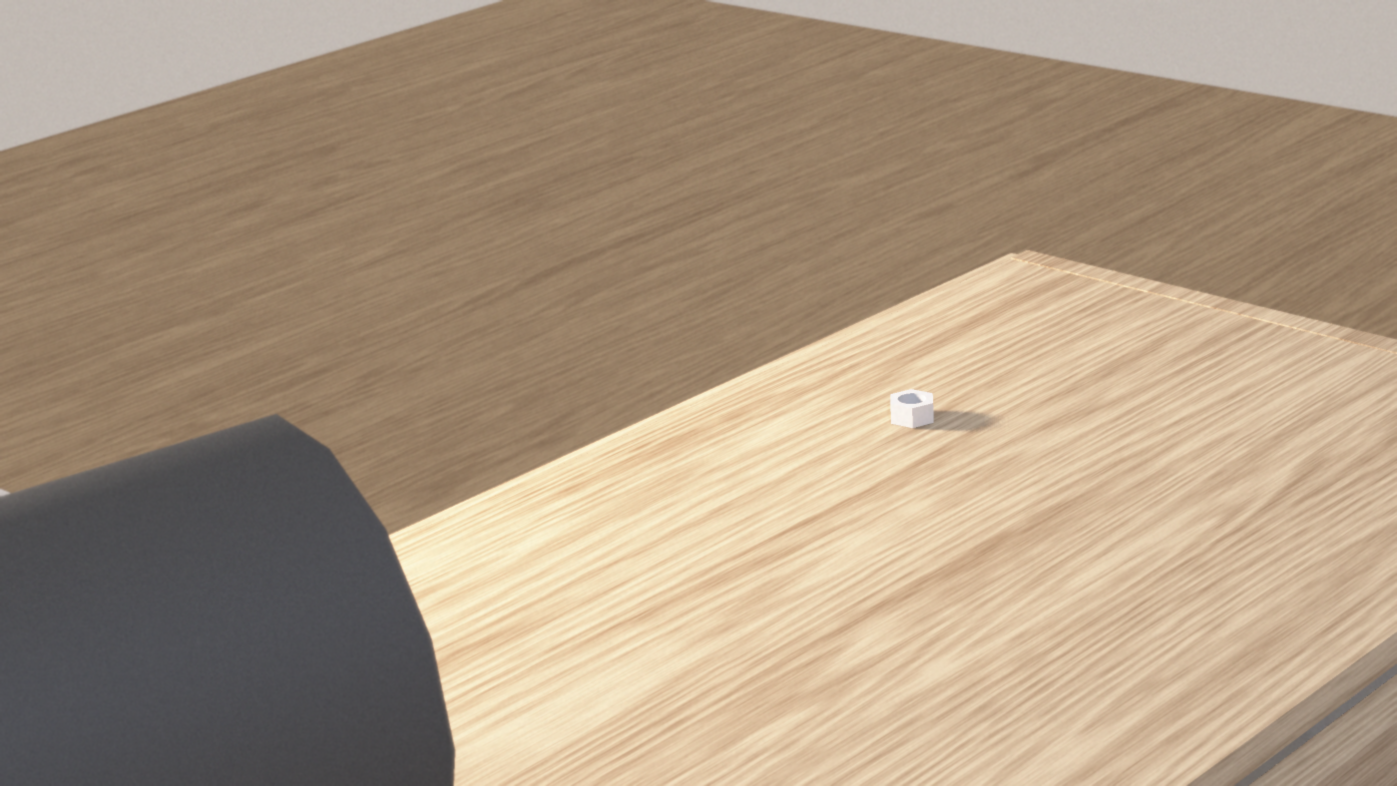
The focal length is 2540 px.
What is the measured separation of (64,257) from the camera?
16.410ft

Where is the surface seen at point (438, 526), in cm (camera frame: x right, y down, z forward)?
(-7.4, 3.8, 72.2)

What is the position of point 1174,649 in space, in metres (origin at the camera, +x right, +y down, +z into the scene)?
(0.119, 0.064, 0.634)

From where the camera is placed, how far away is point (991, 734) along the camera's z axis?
0.600m

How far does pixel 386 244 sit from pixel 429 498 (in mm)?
1206

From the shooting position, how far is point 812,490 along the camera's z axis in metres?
0.731

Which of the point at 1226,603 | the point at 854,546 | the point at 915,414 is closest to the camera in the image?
the point at 1226,603

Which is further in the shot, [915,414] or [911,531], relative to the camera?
[915,414]

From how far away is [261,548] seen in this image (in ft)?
1.186

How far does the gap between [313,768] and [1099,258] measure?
4416 millimetres

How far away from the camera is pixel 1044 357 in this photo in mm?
814

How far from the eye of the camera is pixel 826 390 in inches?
31.45

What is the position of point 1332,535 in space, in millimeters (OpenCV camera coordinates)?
(171, 38, 687)

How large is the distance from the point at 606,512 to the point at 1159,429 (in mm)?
168

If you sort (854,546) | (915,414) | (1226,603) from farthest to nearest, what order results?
(915,414), (854,546), (1226,603)

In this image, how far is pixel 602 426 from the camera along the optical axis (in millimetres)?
4092

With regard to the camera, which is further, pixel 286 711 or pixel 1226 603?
pixel 1226 603

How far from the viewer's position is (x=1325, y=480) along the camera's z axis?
0.719 metres

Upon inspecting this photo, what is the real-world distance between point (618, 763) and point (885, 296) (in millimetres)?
3994

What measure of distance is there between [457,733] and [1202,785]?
177 millimetres

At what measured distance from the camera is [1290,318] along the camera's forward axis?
83.3 cm

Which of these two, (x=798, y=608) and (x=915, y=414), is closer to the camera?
(x=798, y=608)
